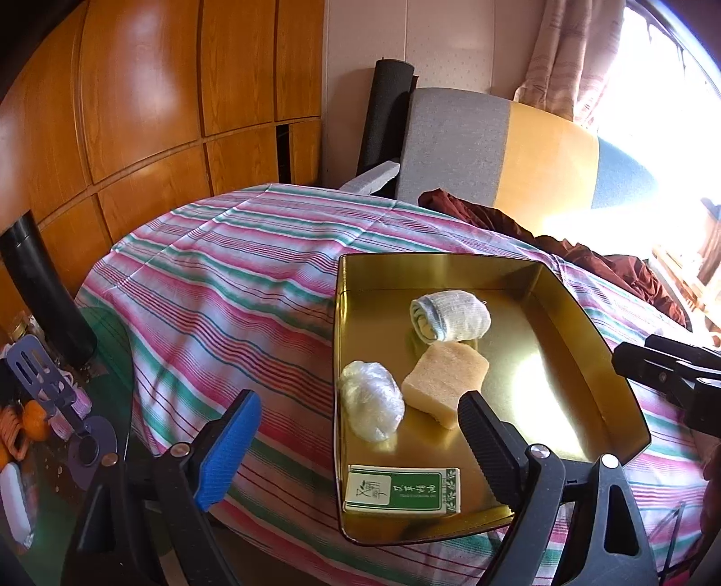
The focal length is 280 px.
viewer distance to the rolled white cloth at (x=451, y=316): 0.25 metres
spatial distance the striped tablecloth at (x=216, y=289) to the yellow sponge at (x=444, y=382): 0.29 metres
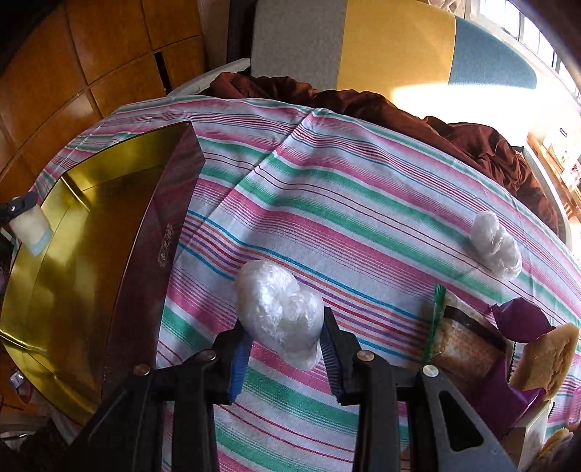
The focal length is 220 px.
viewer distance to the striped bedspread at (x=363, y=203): 0.19 metres
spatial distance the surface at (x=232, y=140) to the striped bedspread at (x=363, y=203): 0.17 metres
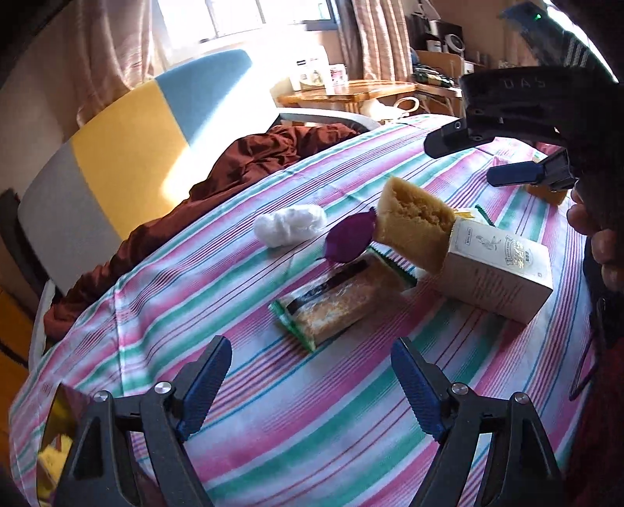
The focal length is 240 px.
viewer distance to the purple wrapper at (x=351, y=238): 0.19 metres
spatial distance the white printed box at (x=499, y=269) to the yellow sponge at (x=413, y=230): 0.08 metres
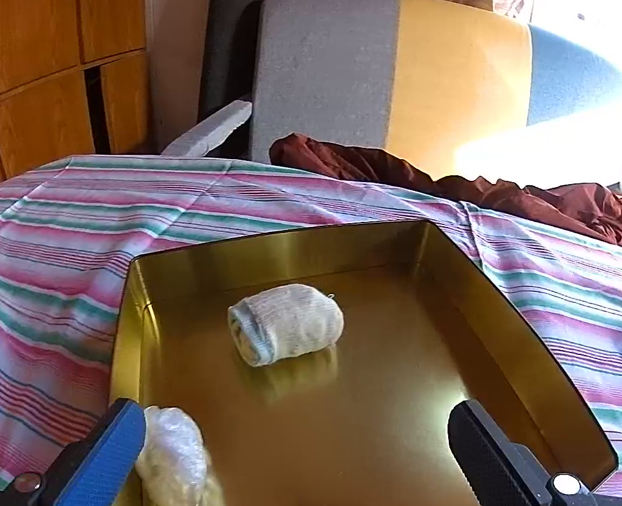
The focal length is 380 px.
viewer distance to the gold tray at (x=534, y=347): 0.23 metres
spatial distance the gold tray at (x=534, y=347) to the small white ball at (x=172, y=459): 0.25 metres
